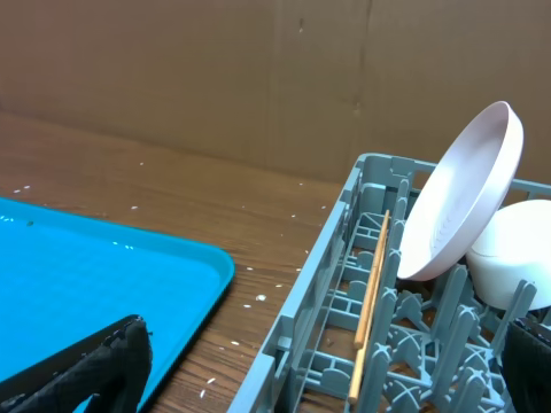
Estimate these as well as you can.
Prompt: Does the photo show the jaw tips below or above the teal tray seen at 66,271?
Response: The jaw tips appear below the teal tray seen at 66,271 in the photo.

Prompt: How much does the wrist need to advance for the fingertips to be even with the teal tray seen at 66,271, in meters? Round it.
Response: The teal tray seen at 66,271: 0.24 m.

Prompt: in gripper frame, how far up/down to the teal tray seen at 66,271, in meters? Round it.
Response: The gripper's vertical error to the teal tray seen at 66,271, expressed in its own frame, is 0.14 m down.

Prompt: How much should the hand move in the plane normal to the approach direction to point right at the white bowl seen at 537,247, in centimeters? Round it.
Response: It's 18 cm right and 9 cm down in the gripper's frame.

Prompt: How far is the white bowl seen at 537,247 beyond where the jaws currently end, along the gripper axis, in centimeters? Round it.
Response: 20 cm along the approach axis.

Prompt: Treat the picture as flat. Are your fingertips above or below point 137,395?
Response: The fingertips appear above point 137,395 in the picture.

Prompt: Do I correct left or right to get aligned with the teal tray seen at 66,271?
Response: Pretty sure it's left.

